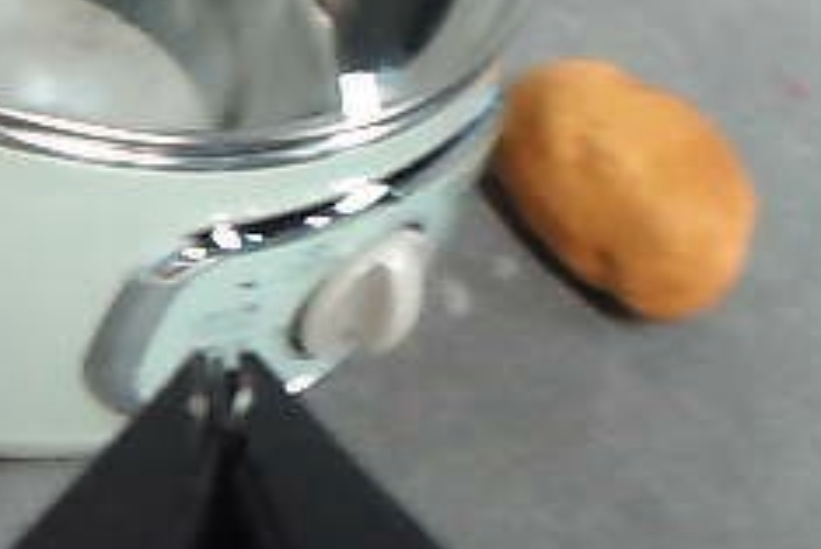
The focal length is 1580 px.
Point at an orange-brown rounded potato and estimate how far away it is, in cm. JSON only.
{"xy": [609, 162], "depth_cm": 49.3}
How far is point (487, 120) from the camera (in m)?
0.385
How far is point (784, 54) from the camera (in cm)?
62.9
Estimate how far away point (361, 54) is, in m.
0.457
